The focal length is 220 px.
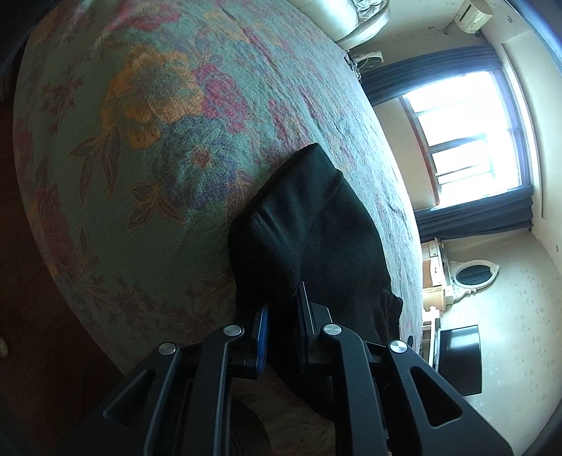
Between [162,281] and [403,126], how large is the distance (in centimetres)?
358.0

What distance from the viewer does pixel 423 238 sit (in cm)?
302.5

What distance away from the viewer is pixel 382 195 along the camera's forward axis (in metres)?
0.478

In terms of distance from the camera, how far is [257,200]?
13.9cm

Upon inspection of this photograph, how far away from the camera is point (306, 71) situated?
292mm

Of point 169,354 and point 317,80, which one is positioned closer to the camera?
point 169,354

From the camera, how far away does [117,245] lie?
7.9cm

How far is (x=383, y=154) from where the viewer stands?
0.744m

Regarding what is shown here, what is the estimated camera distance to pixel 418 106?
96.22 inches

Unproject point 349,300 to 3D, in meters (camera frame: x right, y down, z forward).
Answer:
(0.067, 0.066, 0.196)

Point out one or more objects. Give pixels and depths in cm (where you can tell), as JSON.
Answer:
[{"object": "black pants", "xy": [313, 228]}, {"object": "floral bedspread", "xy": [148, 140], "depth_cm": 9.2}, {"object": "dark box", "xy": [457, 354]}, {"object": "oval mirror", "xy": [471, 277]}]

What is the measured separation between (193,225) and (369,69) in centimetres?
331.6

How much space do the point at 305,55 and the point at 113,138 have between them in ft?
1.354

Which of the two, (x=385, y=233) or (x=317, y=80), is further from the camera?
(x=385, y=233)

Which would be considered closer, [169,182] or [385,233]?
[169,182]

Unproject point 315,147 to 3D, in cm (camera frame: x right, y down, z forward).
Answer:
(3.6, -8.9, 21.1)

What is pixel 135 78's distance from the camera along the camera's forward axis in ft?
0.266

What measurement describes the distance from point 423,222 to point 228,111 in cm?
365.0
